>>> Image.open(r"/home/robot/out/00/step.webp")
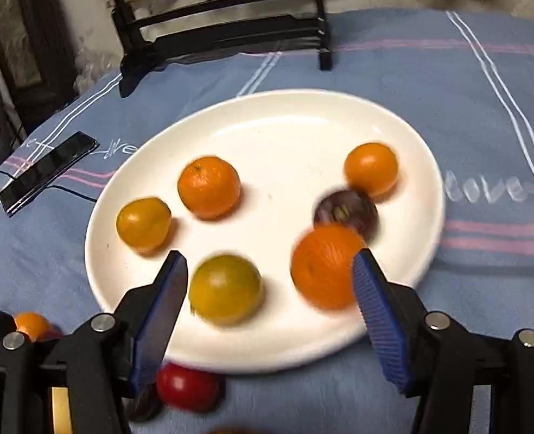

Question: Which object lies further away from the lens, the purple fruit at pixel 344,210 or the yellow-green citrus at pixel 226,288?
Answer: purple fruit

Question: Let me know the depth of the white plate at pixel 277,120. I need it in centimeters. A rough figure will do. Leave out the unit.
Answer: 30

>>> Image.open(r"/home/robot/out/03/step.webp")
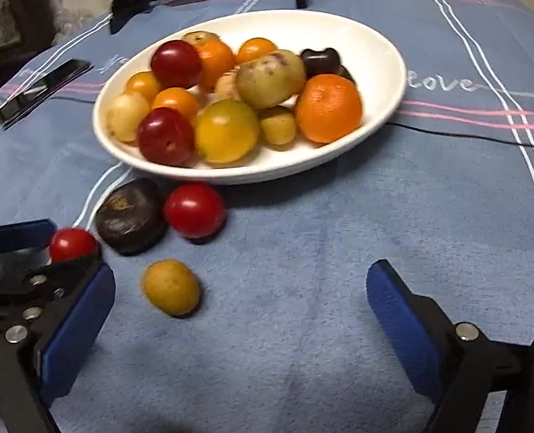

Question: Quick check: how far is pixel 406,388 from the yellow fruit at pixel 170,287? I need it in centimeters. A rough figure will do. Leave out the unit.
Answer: 11

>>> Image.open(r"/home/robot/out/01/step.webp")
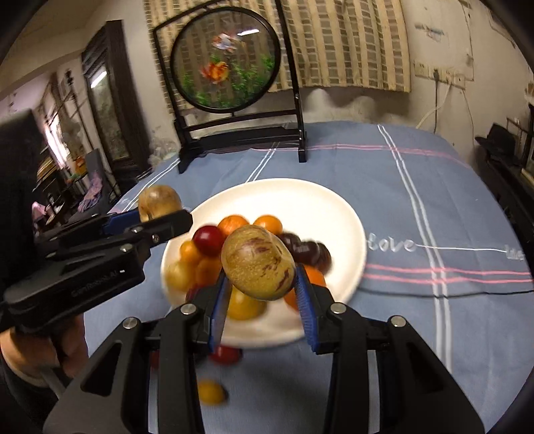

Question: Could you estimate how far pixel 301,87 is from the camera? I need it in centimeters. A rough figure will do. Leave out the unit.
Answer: 93

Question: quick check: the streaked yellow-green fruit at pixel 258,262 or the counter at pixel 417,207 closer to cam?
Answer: streaked yellow-green fruit

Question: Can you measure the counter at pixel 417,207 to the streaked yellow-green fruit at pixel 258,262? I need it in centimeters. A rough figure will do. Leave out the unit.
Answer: 29

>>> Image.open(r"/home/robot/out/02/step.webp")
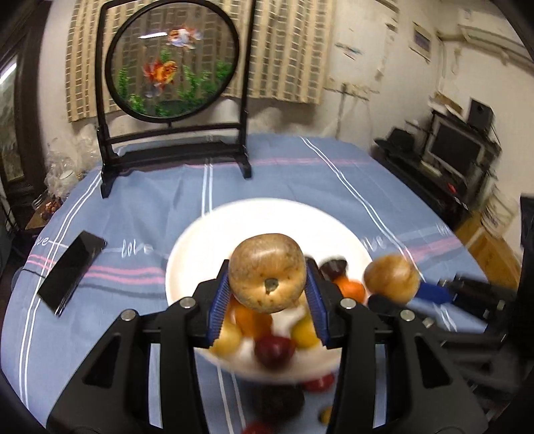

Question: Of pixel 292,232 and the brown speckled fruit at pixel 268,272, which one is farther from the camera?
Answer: pixel 292,232

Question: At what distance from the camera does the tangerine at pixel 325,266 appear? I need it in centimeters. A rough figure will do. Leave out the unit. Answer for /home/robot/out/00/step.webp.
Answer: 16

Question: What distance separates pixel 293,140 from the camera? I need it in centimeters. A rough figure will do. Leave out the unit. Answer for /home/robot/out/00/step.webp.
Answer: 29

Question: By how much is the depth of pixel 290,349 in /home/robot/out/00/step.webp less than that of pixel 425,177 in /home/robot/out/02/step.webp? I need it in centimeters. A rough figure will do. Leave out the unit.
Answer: 72

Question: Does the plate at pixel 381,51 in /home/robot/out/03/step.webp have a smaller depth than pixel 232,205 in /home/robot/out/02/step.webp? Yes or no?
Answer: Yes.

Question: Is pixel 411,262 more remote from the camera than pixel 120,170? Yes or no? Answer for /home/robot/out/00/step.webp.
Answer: No.

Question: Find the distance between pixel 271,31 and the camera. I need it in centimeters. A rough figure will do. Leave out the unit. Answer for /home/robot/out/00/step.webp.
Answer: 45

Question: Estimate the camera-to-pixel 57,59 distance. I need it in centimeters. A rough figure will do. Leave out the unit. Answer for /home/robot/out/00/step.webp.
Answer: 123

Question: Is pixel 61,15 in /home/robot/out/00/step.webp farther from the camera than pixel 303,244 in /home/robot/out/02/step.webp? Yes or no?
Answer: Yes.

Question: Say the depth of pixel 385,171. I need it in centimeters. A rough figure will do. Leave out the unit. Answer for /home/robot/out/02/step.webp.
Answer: 54

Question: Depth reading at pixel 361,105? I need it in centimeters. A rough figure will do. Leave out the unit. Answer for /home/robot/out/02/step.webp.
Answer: 109

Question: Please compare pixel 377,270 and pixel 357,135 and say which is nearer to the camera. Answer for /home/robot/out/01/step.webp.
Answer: pixel 377,270

